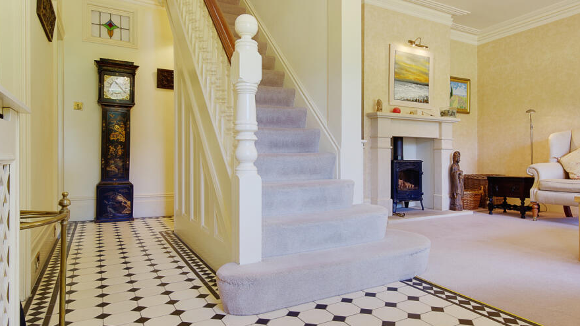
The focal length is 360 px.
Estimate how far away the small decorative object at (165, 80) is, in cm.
471.3
